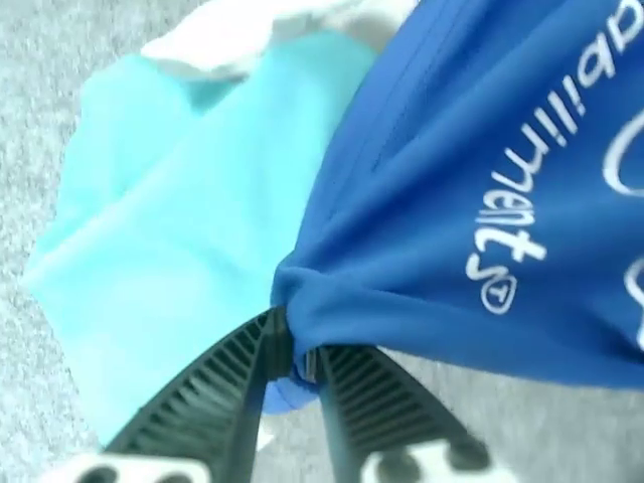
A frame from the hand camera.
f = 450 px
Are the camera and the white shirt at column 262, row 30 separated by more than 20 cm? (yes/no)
no
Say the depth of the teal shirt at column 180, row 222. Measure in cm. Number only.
15.8
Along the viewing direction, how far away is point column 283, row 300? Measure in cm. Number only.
13.2
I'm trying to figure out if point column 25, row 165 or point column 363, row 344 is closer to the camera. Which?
point column 363, row 344
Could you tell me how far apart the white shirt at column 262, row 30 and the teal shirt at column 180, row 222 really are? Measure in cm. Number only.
6.9
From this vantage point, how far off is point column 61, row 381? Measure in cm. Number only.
27.9
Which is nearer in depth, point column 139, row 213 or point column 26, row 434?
point column 139, row 213
